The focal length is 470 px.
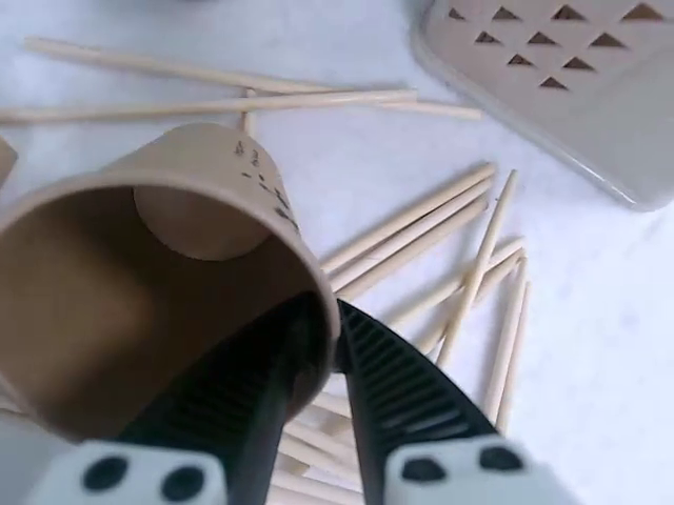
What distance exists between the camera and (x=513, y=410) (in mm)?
203

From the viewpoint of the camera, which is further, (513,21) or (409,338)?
(409,338)

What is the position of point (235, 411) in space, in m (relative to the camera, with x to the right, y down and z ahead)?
(-0.021, 0.030, 0.091)

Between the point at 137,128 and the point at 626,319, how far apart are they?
0.228 metres

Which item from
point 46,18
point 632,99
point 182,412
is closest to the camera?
point 182,412

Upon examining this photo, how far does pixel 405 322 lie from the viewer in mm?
202

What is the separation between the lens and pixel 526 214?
8.52 inches

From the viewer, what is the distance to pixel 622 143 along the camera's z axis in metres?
0.192

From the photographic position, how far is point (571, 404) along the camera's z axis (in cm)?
20.7

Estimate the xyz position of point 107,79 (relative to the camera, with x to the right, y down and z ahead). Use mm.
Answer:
(-99, -72, 196)

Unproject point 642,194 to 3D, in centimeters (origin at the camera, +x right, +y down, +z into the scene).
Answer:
(13.2, -2.6, 21.2)

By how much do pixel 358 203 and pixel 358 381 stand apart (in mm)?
113

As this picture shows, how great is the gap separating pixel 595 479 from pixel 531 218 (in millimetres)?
116

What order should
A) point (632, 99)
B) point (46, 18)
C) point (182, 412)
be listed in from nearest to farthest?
1. point (182, 412)
2. point (632, 99)
3. point (46, 18)

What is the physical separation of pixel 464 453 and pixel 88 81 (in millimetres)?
199

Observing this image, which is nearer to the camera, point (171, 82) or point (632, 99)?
point (632, 99)

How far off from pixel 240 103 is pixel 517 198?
13.0cm

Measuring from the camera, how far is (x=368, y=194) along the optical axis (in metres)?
0.207

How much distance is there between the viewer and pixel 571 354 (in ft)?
0.691

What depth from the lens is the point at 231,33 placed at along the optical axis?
0.208 meters

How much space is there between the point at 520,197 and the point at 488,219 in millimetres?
20

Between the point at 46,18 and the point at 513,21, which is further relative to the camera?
the point at 46,18

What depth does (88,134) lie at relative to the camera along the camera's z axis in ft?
0.630
